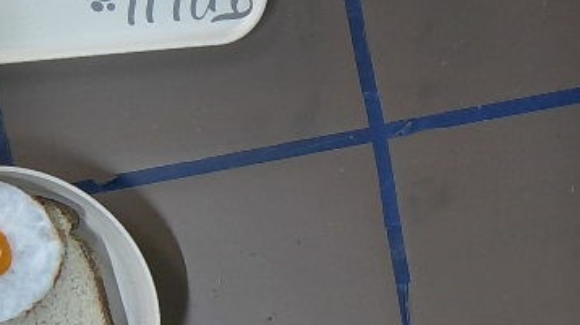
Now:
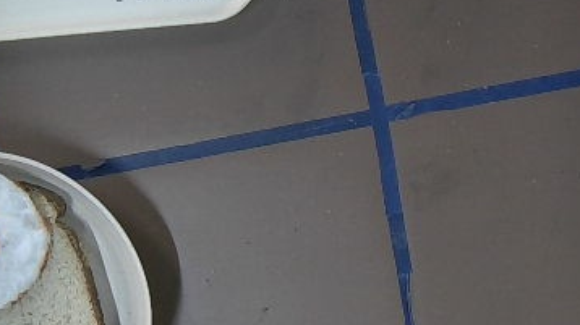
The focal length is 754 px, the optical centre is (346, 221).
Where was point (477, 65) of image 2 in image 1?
[471, 85]
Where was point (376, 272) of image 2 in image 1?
[376, 282]
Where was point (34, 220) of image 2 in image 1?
[49, 232]
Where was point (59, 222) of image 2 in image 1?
[72, 234]
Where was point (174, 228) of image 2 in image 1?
[182, 240]
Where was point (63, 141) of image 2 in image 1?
[78, 157]
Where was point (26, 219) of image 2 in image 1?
[42, 231]
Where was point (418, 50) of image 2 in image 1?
[415, 71]
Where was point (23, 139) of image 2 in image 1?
[39, 155]
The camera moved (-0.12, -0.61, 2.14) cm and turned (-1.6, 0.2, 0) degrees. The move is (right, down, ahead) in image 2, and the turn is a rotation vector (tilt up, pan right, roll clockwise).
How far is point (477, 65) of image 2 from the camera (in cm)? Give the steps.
Match in image 1: (471, 85)
Lens distortion: small
Without the rotation = (471, 85) rotated by (1.6, -0.2, 0) degrees = (469, 63)
Parallax in x = 469 − 477 = -8 px, too small to triangulate
Estimated depth ≈ 45.6 cm
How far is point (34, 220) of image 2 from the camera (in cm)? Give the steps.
Match in image 1: (49, 232)
Lens distortion: small
Without the rotation = (49, 232) rotated by (1.6, -0.2, 0) degrees = (46, 211)
Parallax in x = 46 − 34 = 12 px
Pixels from centre = 46 − 346 = -300 px
Depth = (focal length × move right − pixels from centre × move ahead) ÷ parallax = (754 × (-0.12) − (-300) × 2.14) ÷ 12 = (-90.48 − (-642)) ÷ 12 = 551.52 ÷ 12 = 46.0 cm
